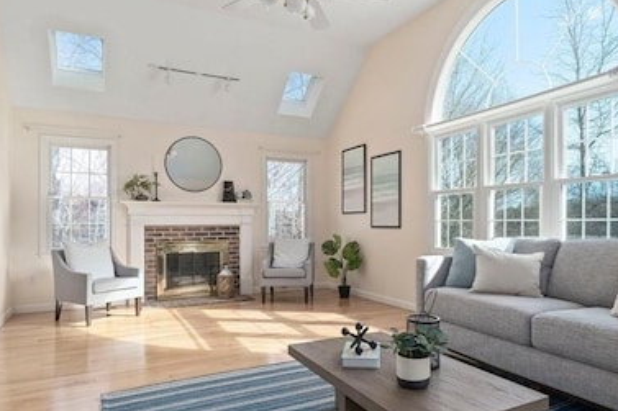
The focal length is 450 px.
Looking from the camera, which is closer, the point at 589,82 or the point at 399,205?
the point at 589,82

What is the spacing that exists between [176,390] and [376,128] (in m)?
4.10

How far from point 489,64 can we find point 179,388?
3.83 metres

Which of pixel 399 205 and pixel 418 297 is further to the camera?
pixel 399 205

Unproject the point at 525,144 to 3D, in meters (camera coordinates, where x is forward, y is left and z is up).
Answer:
(3.84, -1.91, 0.52)

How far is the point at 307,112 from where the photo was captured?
659 centimetres

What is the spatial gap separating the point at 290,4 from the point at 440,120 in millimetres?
2431

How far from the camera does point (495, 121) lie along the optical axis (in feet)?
13.5

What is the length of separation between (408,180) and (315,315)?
188cm

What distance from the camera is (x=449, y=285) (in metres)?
3.43

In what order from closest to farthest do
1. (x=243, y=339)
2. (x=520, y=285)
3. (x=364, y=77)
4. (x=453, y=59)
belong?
(x=520, y=285) → (x=243, y=339) → (x=453, y=59) → (x=364, y=77)

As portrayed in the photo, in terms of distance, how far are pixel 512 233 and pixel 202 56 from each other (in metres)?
4.05

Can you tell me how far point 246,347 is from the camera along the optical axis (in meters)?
3.64

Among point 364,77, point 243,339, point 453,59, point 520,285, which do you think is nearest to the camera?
point 520,285

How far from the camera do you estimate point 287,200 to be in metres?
6.74

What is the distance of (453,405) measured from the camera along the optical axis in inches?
59.3

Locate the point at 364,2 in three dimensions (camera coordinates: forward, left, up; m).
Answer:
(4.70, -0.60, 2.09)

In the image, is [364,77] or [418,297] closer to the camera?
[418,297]

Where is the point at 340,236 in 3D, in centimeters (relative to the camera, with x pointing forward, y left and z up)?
(641, -47, -46)

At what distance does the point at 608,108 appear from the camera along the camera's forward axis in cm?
319

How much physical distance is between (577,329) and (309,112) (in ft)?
16.4

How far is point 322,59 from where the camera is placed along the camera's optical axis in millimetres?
5937

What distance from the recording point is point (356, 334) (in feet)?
6.70
